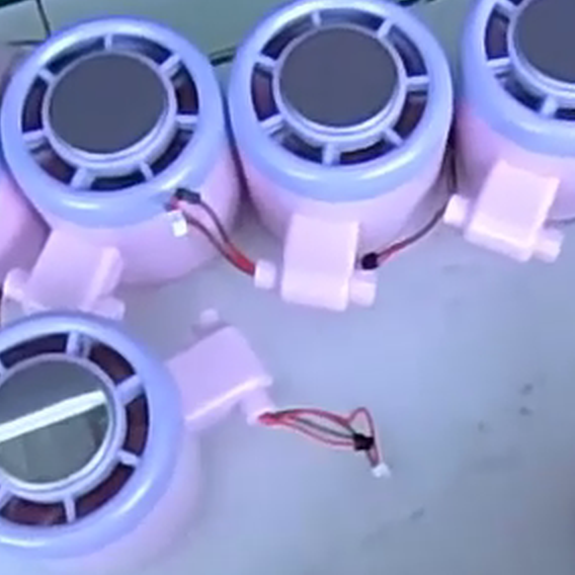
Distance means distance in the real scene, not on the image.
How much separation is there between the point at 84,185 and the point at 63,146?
11mm

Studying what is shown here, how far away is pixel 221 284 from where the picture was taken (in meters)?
0.345

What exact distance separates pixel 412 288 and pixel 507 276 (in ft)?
0.088

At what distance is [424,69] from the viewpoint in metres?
0.301

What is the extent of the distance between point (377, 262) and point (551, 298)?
0.049 meters

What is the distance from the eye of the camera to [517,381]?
1.076ft

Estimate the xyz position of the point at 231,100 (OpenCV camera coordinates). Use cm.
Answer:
(-1.4, -4.7, 30.3)

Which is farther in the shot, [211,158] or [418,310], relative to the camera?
[418,310]

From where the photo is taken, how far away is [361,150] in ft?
0.984

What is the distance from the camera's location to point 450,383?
1.084ft

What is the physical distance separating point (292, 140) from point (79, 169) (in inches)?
2.07

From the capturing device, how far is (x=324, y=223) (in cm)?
30.9

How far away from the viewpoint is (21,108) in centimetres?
30.8

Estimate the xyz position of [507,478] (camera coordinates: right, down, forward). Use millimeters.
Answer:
(57, 49, 313)

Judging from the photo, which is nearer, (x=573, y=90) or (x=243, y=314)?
(x=573, y=90)

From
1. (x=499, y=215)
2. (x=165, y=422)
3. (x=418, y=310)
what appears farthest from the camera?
(x=418, y=310)

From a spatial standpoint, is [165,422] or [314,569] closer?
[165,422]

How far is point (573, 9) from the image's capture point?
11.97 inches

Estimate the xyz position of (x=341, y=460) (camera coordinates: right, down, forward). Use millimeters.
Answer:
(14, 45, 320)

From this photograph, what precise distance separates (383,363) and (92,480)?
0.095 m

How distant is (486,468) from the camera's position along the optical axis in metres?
0.316

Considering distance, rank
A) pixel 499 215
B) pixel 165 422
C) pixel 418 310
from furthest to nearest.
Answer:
pixel 418 310
pixel 499 215
pixel 165 422

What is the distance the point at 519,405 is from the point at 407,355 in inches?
1.32
